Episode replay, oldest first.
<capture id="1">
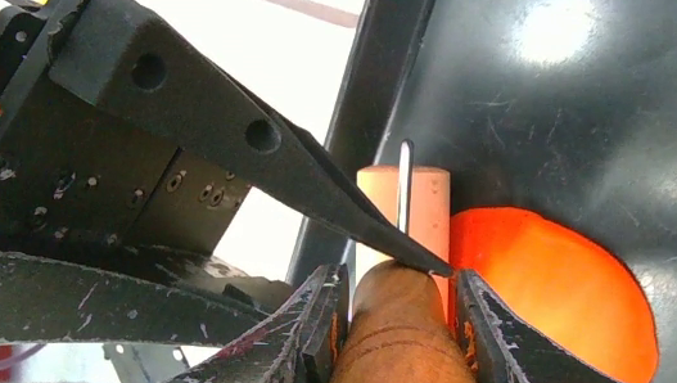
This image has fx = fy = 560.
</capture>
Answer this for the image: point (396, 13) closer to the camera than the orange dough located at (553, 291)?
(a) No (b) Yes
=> a
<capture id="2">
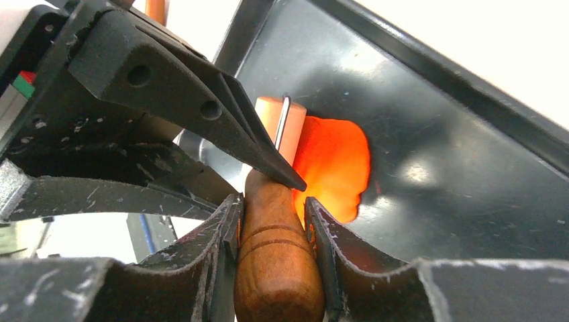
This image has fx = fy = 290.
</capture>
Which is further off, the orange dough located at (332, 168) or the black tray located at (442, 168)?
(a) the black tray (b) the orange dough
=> b
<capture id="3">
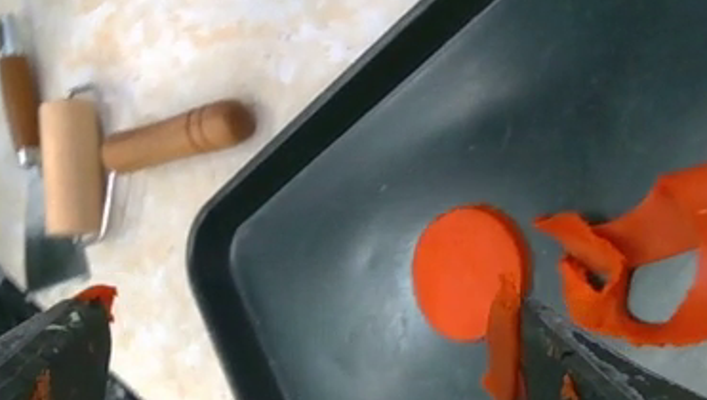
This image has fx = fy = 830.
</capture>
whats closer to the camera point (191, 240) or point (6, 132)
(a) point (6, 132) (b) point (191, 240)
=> b
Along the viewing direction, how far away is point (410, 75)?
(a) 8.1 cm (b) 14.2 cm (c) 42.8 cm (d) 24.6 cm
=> c
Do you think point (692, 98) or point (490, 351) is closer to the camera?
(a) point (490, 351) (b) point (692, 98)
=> b
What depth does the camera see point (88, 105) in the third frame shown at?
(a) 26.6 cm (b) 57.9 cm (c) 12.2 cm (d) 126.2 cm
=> b
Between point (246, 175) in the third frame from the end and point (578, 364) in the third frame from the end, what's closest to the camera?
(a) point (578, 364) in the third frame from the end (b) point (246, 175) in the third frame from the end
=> a
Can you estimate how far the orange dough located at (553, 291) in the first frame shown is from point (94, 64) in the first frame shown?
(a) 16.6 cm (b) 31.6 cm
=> a
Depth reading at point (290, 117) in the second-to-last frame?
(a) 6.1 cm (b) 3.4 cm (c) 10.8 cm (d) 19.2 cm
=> d
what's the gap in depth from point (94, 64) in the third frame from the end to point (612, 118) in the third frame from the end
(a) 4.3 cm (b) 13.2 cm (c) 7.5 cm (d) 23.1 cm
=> c
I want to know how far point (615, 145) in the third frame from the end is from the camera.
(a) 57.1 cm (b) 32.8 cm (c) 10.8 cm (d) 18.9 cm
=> d
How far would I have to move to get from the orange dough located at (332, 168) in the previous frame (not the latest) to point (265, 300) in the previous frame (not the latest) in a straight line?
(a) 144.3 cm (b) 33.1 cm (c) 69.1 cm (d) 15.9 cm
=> d
